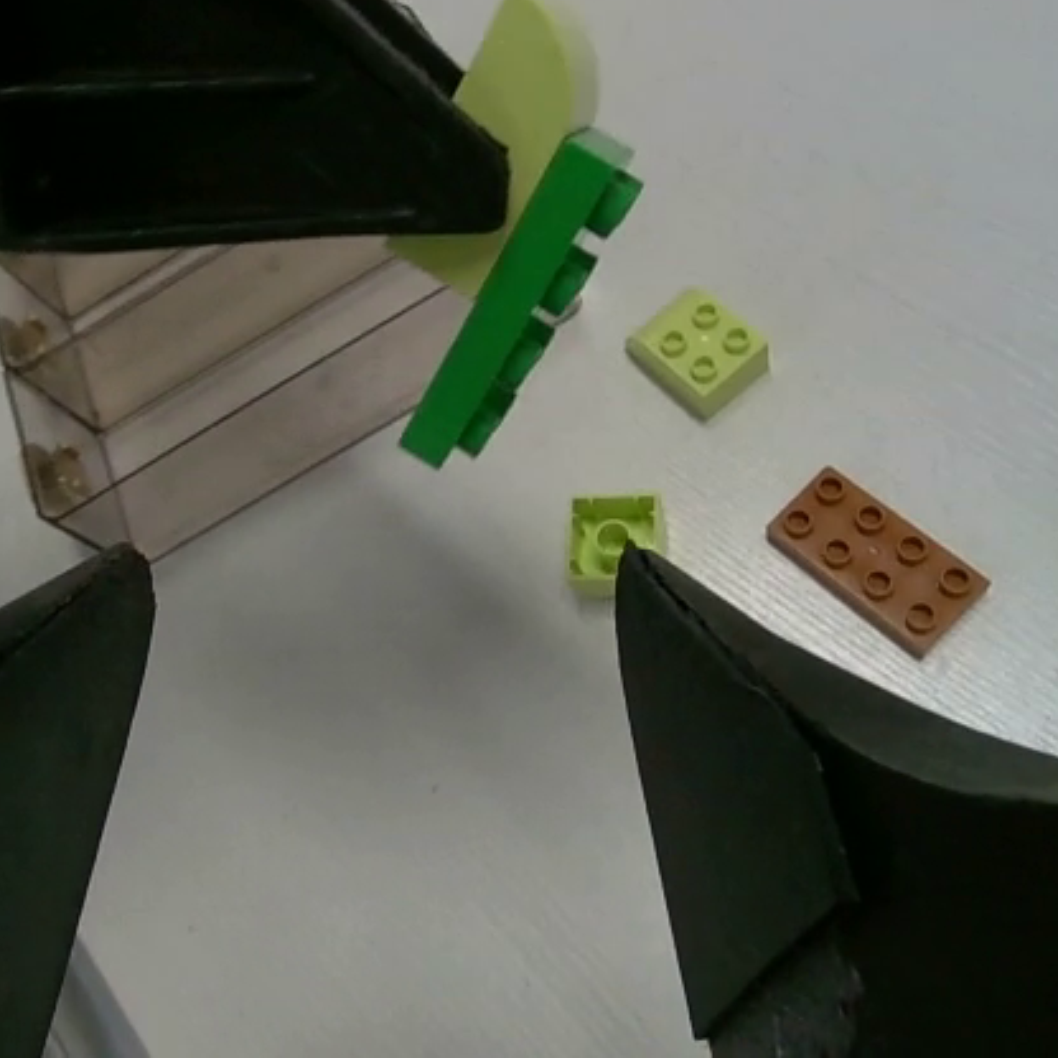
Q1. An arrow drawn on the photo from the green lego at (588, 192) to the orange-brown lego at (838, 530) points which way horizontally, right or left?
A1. Right.

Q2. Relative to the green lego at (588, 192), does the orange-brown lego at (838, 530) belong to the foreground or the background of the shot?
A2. The background.

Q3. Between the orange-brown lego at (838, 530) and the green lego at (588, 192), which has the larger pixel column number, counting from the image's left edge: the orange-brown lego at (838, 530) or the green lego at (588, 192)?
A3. The orange-brown lego.

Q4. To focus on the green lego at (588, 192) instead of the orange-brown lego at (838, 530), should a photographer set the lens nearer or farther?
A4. Nearer.

